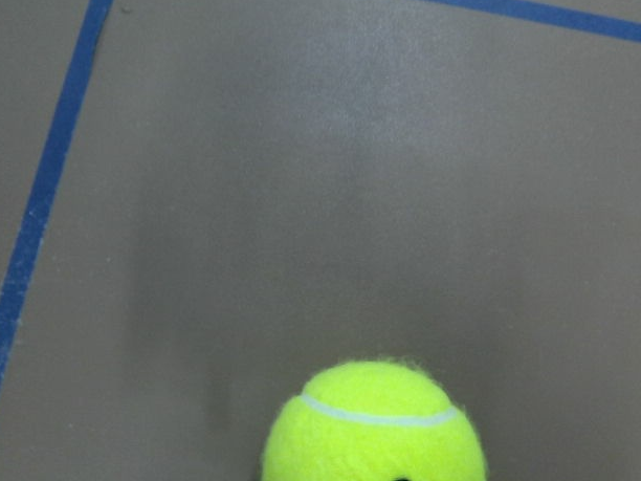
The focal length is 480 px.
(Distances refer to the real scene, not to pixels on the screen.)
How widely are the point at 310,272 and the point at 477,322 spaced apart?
7.3cm

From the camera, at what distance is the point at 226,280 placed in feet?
0.653

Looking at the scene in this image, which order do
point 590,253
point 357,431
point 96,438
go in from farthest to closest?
point 590,253
point 96,438
point 357,431

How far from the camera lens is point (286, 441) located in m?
0.148

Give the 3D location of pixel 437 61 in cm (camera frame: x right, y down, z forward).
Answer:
(5.3, -8.2, 22.0)

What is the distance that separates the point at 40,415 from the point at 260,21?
188mm

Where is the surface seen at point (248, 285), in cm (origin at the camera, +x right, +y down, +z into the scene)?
(-3.0, 1.9, 19.9)

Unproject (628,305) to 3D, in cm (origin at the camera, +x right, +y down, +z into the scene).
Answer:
(13.3, 2.8, 20.8)

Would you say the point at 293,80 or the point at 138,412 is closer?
the point at 138,412

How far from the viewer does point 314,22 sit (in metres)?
0.219

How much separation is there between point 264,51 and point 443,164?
3.71 inches

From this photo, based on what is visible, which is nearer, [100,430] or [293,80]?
[100,430]

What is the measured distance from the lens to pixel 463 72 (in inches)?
8.67

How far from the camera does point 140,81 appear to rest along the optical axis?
0.210m

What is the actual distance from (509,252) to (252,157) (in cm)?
11.8

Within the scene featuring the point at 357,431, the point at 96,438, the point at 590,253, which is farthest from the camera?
the point at 590,253

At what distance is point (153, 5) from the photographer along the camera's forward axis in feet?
0.708

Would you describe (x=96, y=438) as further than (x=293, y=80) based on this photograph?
No

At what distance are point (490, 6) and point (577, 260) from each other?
0.408ft

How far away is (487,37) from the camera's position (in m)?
0.224

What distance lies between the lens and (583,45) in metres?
0.226

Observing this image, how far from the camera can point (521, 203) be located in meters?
0.212

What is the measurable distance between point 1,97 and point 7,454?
0.145 metres
